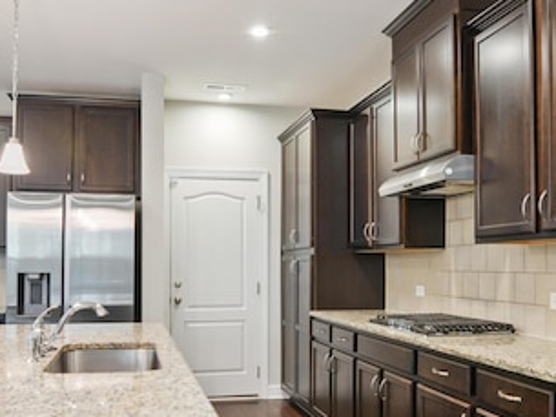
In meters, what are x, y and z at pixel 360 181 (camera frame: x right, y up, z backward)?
(0.62, 0.20, -4.50)

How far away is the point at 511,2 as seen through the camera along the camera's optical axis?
262 centimetres

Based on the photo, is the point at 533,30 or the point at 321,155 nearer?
the point at 533,30

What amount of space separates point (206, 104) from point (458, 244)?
2.74m

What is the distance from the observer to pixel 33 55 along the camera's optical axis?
4095 millimetres

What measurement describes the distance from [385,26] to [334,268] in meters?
1.80

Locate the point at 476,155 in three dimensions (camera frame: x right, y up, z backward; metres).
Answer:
(0.95, 0.24, -2.86)

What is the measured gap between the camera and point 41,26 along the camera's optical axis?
11.9 ft

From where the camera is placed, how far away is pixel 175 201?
17.3ft

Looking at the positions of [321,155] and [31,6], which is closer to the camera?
[31,6]

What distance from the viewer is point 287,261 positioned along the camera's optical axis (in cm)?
523

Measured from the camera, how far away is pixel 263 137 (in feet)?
18.1

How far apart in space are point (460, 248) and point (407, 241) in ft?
1.06

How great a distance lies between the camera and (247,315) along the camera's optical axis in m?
5.34

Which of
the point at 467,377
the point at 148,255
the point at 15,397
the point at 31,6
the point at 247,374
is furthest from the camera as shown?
the point at 247,374

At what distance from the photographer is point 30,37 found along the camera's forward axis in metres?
3.79

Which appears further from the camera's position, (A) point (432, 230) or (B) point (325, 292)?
(B) point (325, 292)

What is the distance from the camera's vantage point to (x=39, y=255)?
4206 millimetres

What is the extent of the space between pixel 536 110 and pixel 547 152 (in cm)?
19

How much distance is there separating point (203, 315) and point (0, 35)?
2.77 m

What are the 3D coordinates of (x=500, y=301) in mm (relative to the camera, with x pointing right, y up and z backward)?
(1216, -518, -3218)

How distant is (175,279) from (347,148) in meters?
1.92

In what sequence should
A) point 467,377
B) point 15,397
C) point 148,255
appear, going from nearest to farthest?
point 15,397
point 467,377
point 148,255
